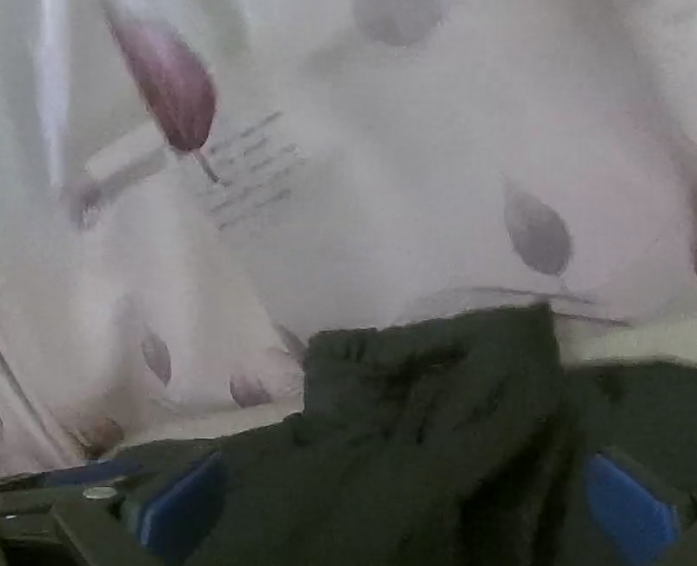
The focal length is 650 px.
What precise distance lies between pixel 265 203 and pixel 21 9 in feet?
1.458

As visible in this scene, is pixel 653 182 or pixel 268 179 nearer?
pixel 653 182

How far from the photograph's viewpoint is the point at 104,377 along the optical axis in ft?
2.737

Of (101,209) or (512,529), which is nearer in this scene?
(512,529)

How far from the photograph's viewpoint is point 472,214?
0.548m

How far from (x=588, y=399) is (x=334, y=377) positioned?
24.3 centimetres

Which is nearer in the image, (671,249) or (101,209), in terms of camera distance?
(671,249)

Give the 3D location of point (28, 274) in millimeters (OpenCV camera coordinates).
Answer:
(-420, -14, 771)

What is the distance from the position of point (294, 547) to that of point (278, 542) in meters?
0.013

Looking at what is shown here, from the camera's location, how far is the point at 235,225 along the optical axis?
1.992 feet

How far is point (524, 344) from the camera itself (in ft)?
1.617

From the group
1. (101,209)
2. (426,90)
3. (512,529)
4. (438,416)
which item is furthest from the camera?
(101,209)

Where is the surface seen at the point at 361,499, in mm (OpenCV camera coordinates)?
(6, 128, 366)

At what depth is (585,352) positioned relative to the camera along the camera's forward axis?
20.64 inches

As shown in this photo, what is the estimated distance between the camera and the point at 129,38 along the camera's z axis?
0.538 metres

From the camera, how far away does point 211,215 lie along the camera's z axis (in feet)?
1.962

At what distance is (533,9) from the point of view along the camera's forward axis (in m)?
0.444

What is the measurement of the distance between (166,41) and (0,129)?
349 mm

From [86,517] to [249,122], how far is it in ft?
1.671

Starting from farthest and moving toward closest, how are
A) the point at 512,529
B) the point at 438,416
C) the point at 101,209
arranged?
the point at 101,209, the point at 438,416, the point at 512,529

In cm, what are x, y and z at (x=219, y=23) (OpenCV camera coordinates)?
(-11.7, -22.8, 52.8)

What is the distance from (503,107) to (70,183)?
1.742ft

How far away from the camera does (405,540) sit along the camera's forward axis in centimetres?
31.0
